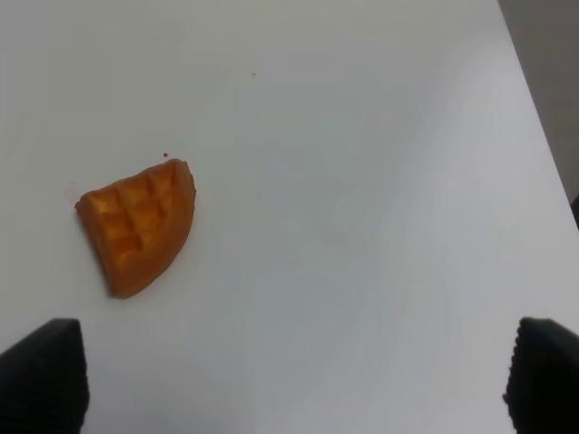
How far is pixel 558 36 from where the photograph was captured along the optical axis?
1.506 metres

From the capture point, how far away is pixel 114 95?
19.64 inches

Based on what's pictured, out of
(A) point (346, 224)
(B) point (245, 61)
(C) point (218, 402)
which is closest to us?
(C) point (218, 402)

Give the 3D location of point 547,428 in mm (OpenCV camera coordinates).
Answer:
(48, 39, 108)

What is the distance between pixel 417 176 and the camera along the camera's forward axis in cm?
46.1

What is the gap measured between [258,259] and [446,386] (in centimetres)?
15.1

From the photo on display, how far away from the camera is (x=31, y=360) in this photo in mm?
96

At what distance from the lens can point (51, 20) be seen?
558mm

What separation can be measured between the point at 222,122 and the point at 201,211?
0.312ft

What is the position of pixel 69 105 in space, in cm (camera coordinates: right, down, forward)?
(-18.7, -9.4, 48.9)

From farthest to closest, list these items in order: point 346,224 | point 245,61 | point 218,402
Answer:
point 245,61
point 346,224
point 218,402

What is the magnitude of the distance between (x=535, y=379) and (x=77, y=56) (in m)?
0.512

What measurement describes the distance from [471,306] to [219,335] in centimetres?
17.2

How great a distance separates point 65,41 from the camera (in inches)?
21.22

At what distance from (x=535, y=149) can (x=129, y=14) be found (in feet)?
1.314

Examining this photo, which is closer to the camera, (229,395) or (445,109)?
(229,395)

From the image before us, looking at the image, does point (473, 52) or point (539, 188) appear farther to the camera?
point (473, 52)

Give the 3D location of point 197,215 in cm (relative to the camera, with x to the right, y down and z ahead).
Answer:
(-6.9, -0.1, 43.0)

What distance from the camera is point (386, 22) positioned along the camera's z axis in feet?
1.917

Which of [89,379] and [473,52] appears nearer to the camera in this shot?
[89,379]

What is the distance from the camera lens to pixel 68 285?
1.286 feet

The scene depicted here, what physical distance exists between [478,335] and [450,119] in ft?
0.670

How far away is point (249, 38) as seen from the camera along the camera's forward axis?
55.7 centimetres
